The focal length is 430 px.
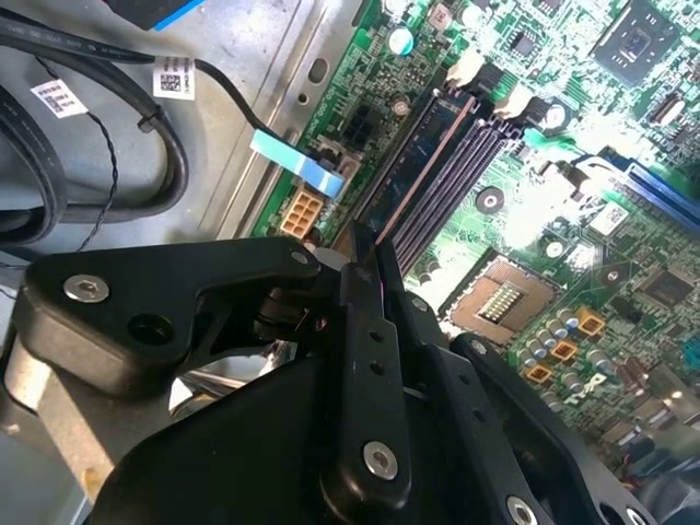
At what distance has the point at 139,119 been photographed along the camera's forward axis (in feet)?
0.561

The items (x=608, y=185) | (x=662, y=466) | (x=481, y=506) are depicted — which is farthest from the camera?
(x=662, y=466)

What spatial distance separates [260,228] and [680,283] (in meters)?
0.195

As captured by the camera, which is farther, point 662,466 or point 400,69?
point 662,466

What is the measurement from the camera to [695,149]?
0.558ft

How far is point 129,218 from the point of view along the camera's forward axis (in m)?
0.183

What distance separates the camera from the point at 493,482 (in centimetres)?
6.5

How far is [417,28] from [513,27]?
0.033 m

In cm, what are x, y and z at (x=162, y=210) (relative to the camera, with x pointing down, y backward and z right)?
(-2.2, -18.4, -8.0)

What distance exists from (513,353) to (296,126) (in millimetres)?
153

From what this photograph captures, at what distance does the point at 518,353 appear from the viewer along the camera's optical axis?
22.1cm

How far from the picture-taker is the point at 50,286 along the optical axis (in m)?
0.065

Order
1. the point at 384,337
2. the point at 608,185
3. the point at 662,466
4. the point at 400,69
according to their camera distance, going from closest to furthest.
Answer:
the point at 384,337 → the point at 400,69 → the point at 608,185 → the point at 662,466

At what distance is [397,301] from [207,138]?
0.108 metres

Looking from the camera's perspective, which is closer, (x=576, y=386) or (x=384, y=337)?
(x=384, y=337)

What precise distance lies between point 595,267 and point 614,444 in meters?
0.126

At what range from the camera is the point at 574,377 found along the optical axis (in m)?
0.227

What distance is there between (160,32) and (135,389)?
0.141 meters

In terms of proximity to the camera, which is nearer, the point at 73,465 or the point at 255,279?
the point at 73,465

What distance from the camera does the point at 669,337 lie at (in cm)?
22.0

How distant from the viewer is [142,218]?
0.192 m

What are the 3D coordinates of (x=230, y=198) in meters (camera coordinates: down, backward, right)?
(-0.028, -0.188, -0.052)

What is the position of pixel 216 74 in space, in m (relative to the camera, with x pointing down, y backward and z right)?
(-0.066, -0.152, -0.047)
